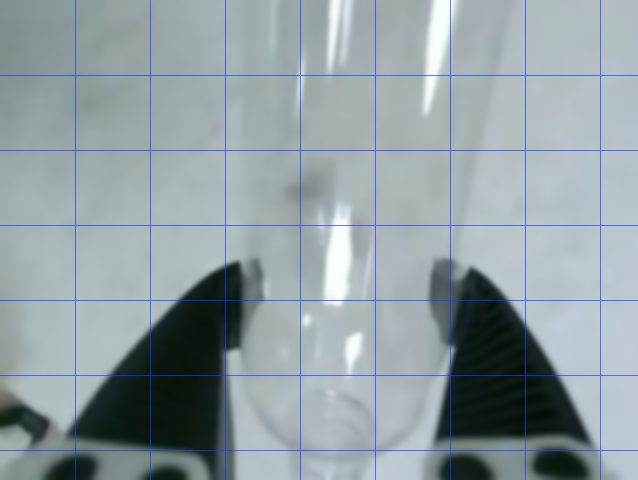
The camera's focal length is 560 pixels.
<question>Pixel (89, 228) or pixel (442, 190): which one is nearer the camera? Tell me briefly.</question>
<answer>I'd say pixel (442, 190).</answer>
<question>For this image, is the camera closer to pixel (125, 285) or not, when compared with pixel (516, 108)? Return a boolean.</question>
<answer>false</answer>
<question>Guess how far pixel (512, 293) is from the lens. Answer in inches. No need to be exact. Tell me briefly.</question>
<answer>Somewhere near 9 inches.</answer>
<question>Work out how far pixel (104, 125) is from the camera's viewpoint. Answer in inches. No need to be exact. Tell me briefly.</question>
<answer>Depth: 8 inches.</answer>
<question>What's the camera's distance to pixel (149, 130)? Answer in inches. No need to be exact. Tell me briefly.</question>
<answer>About 8 inches from the camera.</answer>
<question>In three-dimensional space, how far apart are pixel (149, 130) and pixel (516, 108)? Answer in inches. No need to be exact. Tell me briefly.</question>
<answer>It comes to 5 inches.</answer>
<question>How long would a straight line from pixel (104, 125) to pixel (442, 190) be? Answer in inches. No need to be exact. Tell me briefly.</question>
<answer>approx 5 inches</answer>
